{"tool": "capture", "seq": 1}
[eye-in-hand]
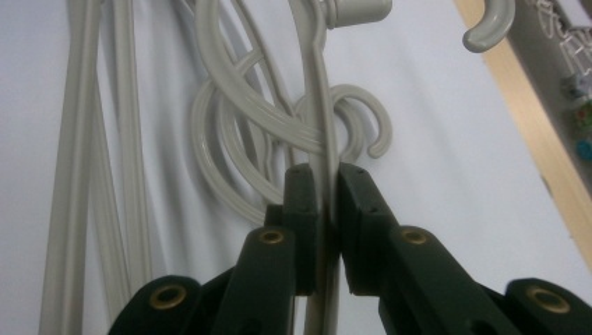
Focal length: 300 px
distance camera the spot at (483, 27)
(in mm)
roughly 97 millimetres
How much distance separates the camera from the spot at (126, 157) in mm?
roughly 190 millimetres
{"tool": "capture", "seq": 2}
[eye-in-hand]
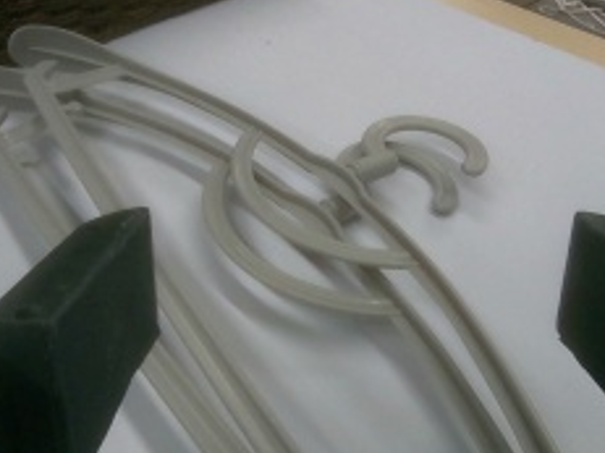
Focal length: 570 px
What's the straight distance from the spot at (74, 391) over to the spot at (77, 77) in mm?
roughly 297 millimetres
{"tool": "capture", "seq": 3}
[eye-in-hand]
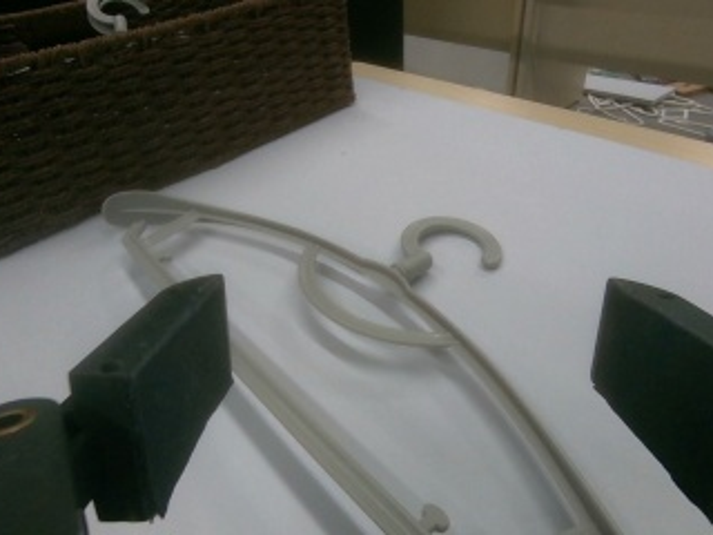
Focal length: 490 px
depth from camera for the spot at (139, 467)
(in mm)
roughly 67 millimetres
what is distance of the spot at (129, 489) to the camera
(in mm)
roughly 68 millimetres
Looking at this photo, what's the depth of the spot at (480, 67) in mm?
roughly 1889 millimetres
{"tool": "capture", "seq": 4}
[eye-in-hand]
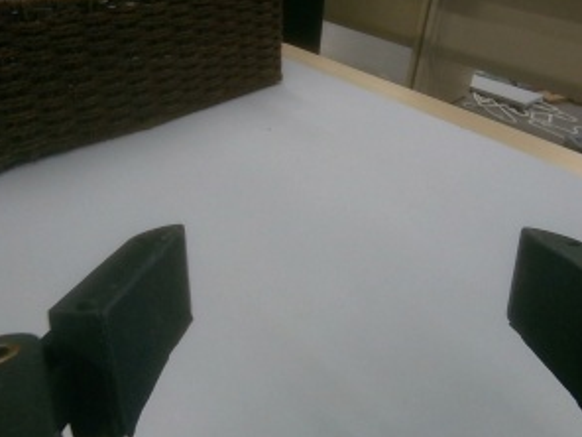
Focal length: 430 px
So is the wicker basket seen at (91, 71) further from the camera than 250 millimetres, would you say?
yep
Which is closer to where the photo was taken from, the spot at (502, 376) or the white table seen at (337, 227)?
the spot at (502, 376)
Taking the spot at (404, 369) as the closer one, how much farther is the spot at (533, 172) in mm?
roughly 158 millimetres
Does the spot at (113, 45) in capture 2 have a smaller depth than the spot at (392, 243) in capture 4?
nope
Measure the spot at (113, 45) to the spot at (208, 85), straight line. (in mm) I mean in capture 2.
roughly 87 millimetres
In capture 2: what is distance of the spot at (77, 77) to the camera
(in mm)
roughly 327 millimetres
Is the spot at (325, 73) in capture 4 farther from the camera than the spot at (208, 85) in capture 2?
yep
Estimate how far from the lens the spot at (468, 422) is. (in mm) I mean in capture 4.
roughly 198 millimetres
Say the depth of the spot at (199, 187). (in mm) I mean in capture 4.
roughly 342 millimetres
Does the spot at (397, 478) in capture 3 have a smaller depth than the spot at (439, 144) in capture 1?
yep
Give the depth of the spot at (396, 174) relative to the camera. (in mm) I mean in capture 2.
roughly 305 millimetres
